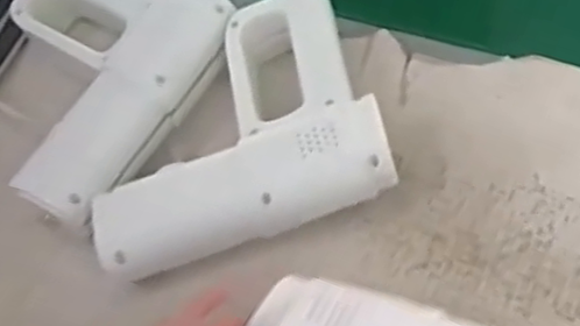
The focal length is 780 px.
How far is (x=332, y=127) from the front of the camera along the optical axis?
556 mm

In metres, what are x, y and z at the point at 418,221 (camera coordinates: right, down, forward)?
(0.094, 0.043, 0.570)

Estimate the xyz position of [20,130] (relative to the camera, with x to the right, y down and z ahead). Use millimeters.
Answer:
(-226, -30, 717)

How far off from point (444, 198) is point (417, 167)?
3.4 centimetres

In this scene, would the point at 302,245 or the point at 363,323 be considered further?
the point at 302,245

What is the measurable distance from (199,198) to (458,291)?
0.19 meters

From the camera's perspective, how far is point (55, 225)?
2.000 feet

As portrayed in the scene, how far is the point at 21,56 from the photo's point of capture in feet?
2.43

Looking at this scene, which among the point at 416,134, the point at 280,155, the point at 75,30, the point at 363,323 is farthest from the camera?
the point at 75,30

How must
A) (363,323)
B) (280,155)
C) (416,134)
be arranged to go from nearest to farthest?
1. (363,323)
2. (280,155)
3. (416,134)

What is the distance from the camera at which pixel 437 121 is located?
61.1cm

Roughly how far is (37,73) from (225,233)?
285mm

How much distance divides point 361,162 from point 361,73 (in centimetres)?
13.5

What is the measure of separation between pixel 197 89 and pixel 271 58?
6.3cm

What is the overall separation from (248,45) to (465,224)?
22.4cm

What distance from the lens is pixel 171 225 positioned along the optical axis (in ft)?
1.82

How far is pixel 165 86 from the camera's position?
625 mm

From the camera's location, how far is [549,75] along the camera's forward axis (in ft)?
1.91

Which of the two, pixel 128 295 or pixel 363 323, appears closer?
pixel 363 323

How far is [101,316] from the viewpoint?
1.922ft

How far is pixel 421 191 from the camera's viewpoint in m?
0.58

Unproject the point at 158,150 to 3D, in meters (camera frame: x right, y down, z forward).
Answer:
(-0.098, -0.011, 0.632)

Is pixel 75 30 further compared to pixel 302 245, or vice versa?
pixel 75 30
